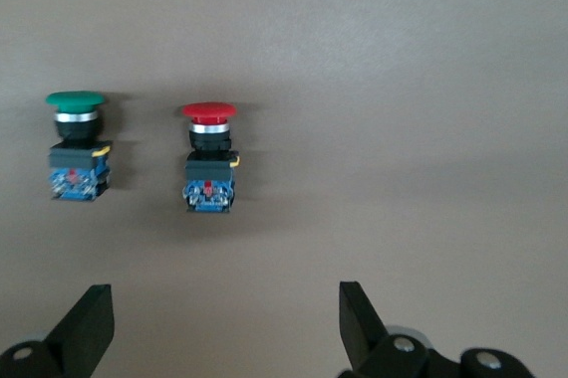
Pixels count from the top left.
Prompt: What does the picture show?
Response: Two push-button switches, one with a green cap and one with a red cap, lie on a plain greyish surface, with two black gripper fingers at the bottom of the view.

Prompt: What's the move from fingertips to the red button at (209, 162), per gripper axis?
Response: Left by 1.8 cm / up by 3.7 cm / forward by 12.0 cm

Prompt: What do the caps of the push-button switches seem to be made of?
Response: Plastic

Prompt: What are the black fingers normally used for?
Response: Gripping and holding objects

